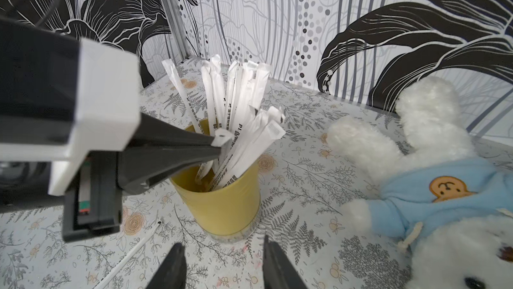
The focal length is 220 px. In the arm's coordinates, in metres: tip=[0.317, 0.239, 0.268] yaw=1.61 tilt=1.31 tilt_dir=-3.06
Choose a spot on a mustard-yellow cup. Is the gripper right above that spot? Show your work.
Mustard-yellow cup: at (220, 204)
Going straight down, the gripper lands: below the picture
Error right in the picture ≈ -0.027 m
Error up in the picture ≈ 0.094 m
Picture right, in the arm's axes = (cos(yaw), sin(yaw)) = (cos(1.61), sin(1.61)) = (-0.039, 0.999)
Picture up, in the arm's axes = (-sin(yaw), cos(yaw)) = (-0.999, -0.039)
Move = error right × picture right + error up × picture up = -0.027 × (-0.039, 0.999) + 0.094 × (-0.999, -0.039) = (-0.093, -0.031) m
Goal = tip + move = (0.317, 0.239) + (-0.093, -0.031) = (0.224, 0.208) m
Length of the move = √((-0.093)² + (-0.031)²) = 0.098 m
Lined up (within 0.02 m)? 0.098 ≥ 0.02, so no
